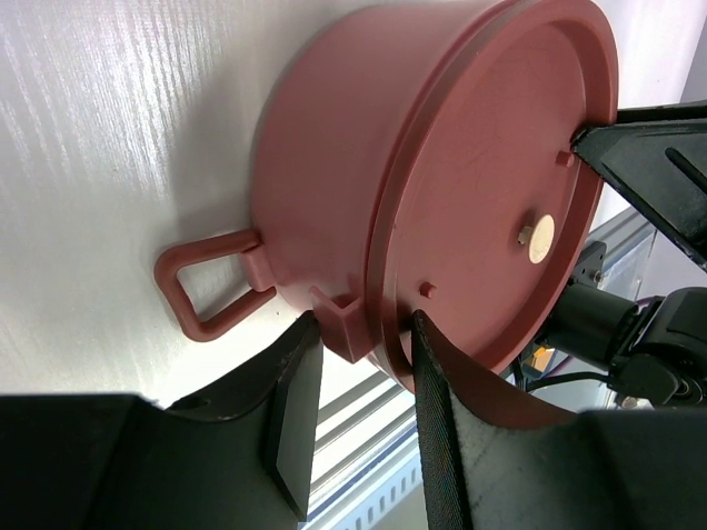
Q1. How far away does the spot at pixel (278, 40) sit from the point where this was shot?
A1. 14.6 cm

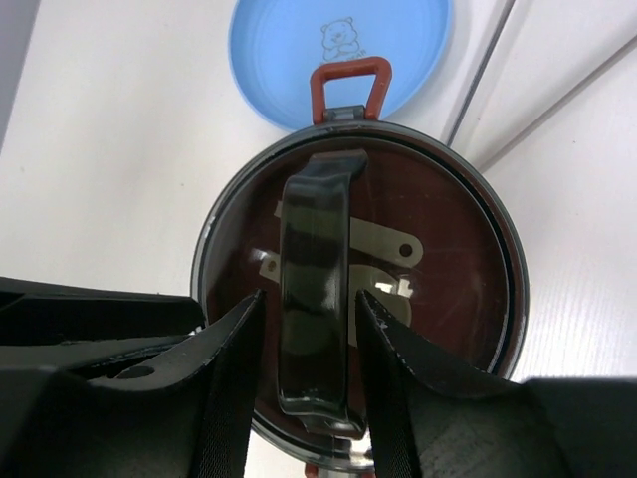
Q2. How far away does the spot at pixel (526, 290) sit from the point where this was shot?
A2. 14.5 cm

